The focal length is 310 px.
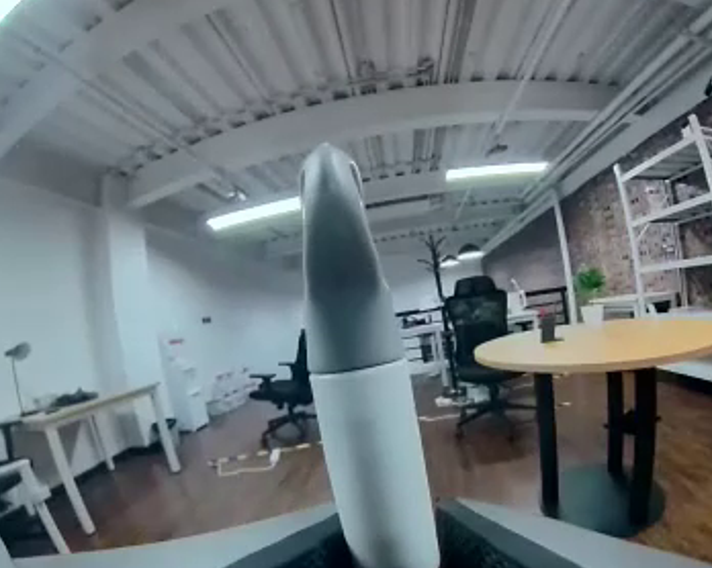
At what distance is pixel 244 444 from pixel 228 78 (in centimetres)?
369.1

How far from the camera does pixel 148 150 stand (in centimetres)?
336.2

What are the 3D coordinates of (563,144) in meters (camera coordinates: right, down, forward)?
(3.207, -2.392, 4.191)

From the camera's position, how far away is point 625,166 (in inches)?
126.11

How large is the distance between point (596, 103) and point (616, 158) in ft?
3.357

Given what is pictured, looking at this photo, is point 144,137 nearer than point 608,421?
No

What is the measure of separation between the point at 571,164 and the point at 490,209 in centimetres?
241.9

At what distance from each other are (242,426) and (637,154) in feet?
20.829

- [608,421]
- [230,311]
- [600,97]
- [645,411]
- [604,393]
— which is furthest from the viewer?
[230,311]

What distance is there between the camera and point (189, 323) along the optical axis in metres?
4.817

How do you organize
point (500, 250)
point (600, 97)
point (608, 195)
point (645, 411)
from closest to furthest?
point (645, 411)
point (600, 97)
point (608, 195)
point (500, 250)

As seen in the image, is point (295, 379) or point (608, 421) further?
point (295, 379)

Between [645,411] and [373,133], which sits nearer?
[645,411]

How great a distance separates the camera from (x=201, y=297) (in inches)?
207.99

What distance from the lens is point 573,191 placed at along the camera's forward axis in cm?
454.2

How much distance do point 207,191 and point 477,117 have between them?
3956 mm

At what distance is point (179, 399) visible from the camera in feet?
12.955

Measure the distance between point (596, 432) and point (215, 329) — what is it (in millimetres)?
5729

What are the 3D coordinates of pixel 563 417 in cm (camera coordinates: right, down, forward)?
(175.5, 109.8, 208.0)

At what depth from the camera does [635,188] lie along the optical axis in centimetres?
306.7

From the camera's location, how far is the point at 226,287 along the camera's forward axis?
237.22 inches

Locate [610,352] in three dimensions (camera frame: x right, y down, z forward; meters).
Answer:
(0.854, 0.203, 0.809)

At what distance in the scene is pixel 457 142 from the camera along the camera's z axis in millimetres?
4369
